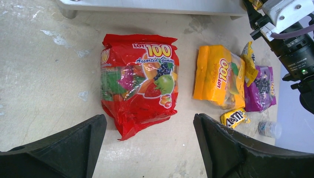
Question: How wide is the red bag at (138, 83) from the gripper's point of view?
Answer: Roughly 12.9 cm

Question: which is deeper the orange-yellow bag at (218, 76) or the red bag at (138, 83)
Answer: The orange-yellow bag

